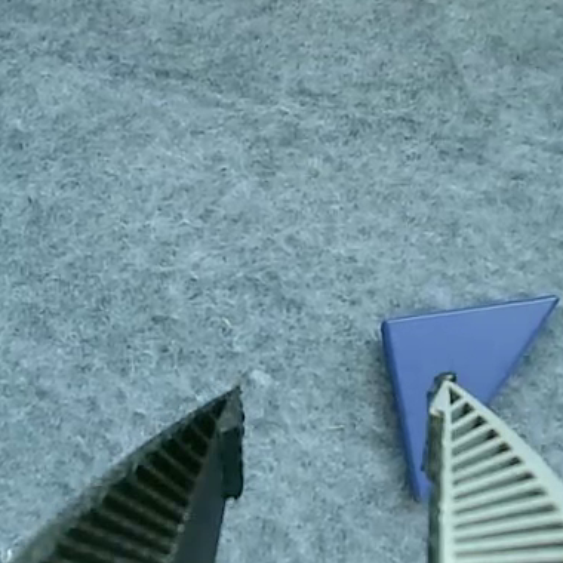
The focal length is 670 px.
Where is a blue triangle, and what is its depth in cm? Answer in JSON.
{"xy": [479, 344], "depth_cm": 17.3}
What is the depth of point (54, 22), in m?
0.232
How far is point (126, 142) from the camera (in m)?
0.213
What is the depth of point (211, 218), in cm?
20.2
